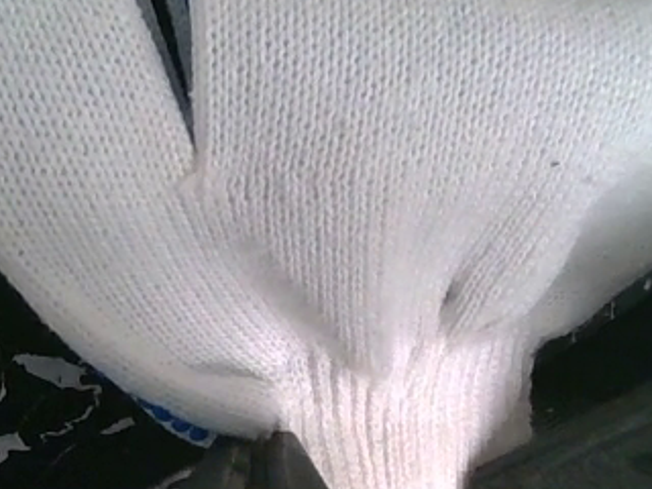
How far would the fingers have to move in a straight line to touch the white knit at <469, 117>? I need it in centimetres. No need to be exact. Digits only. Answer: 7
